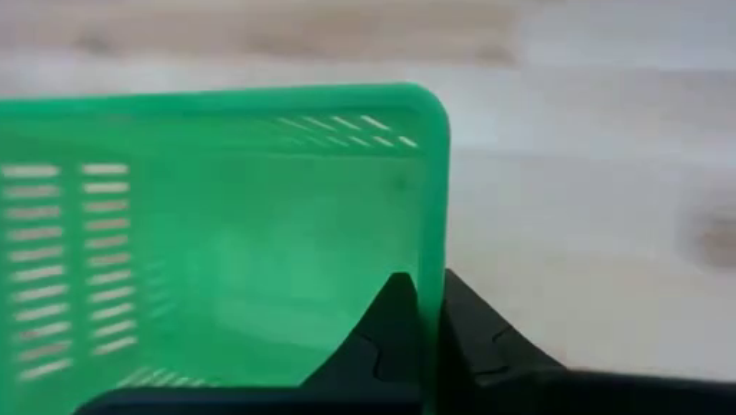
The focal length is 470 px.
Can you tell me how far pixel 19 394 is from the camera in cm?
16.0

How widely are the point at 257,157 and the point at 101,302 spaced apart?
84 mm

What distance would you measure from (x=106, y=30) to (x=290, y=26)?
13.5 centimetres

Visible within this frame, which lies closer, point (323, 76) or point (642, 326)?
point (642, 326)

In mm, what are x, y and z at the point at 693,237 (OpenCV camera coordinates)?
(149, 14, 212)

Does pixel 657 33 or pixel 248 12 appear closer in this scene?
pixel 657 33

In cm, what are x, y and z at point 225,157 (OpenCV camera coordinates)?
(-5.5, -1.9, 18.0)

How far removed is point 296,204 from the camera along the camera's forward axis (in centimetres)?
17.5

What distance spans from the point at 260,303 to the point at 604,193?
16.8cm

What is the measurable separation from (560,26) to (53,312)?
0.871 ft

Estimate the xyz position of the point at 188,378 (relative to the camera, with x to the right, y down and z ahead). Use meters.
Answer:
(-0.073, 0.070, 0.188)

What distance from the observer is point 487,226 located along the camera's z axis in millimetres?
234

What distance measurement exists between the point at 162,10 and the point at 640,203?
12.06 inches

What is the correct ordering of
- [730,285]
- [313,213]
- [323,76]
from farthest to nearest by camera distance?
1. [323,76]
2. [730,285]
3. [313,213]

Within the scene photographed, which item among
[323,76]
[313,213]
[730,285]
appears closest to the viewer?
[313,213]

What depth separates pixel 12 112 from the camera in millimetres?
142

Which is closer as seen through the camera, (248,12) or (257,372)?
(257,372)

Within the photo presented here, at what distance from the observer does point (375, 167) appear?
16.7cm

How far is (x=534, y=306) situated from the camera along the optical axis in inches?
8.73

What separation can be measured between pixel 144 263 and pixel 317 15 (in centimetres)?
17.6

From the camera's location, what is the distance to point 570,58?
0.240m

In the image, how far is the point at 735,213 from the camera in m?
0.210

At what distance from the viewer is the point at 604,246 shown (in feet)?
0.721
